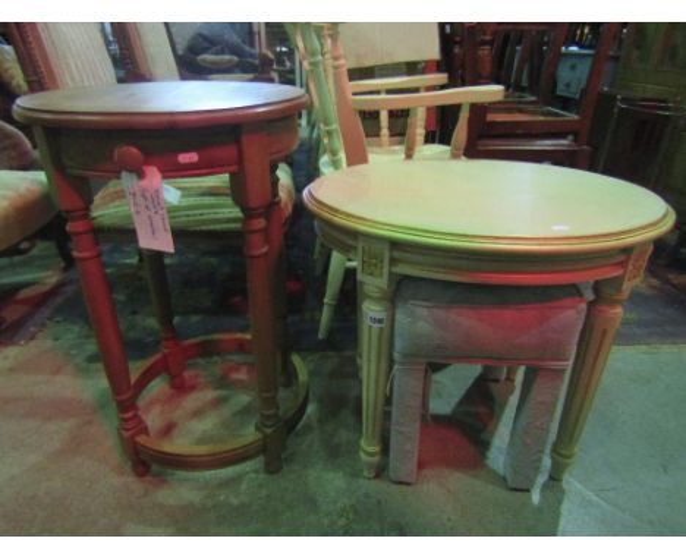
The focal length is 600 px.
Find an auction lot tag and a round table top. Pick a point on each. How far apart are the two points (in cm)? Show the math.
Auction lot tag: at (148, 208), depth ≈ 87.2 cm
Round table top: at (488, 207), depth ≈ 90.9 cm
Offset across the image ≈ 50.4 cm
Depth offset = 90.9 - 87.2 = 3.7 cm
Total distance = √(offset across the image² + depth offset²) = √(50.4² + 3.7²) = 50.5 cm
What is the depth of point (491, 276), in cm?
84.0
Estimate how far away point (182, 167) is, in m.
0.849
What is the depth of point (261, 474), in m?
1.151
